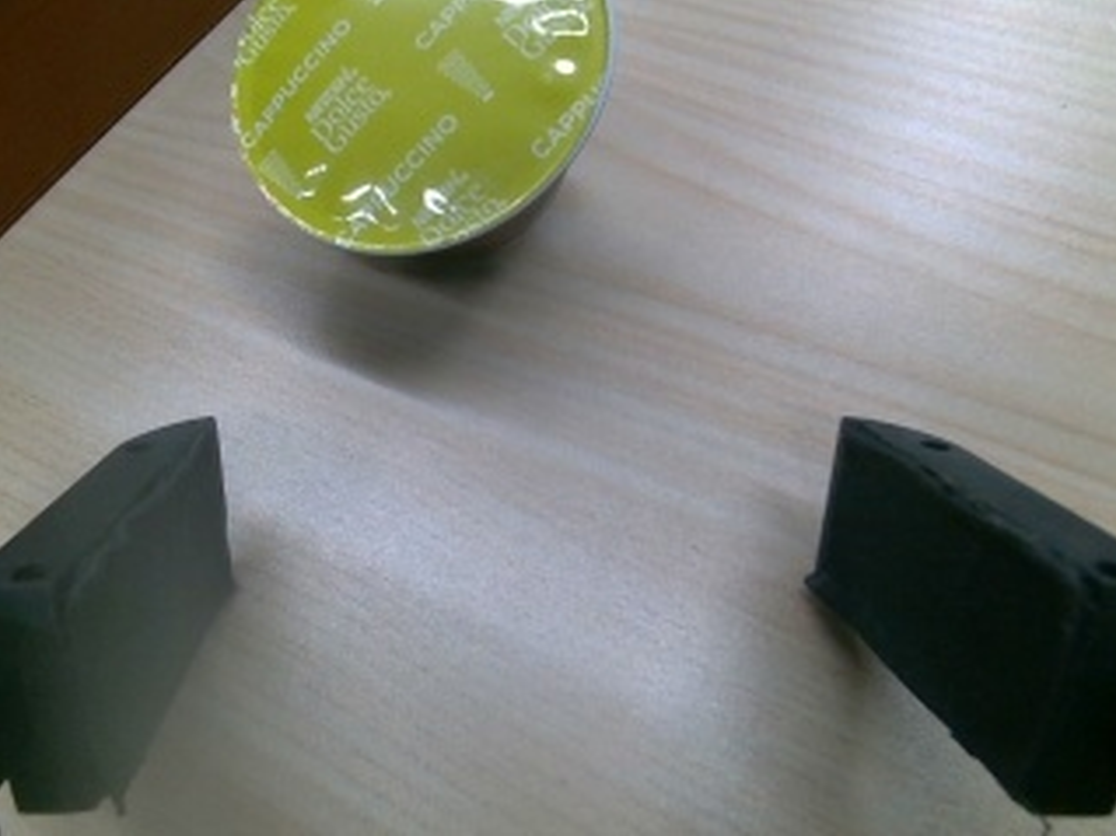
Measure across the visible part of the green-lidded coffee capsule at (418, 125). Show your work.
Actual size ≈ 4.8 cm
Endpoints: (236, 125), (592, 125)
Apparent size = 592 − 236 = 356 px
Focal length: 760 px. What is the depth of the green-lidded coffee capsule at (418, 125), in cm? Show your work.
Depth = focal length × actual size ÷ apparent size = 760 × 4.8 ÷ 356 = 10.2 cm
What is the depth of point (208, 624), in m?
0.096
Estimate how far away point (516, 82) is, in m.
0.094
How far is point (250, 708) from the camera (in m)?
0.094
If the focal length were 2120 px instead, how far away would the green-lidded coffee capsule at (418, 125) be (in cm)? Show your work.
Depth = focal length × actual size ÷ apparent size = 2120 × 4.8 ÷ 356 = 28.6 cm
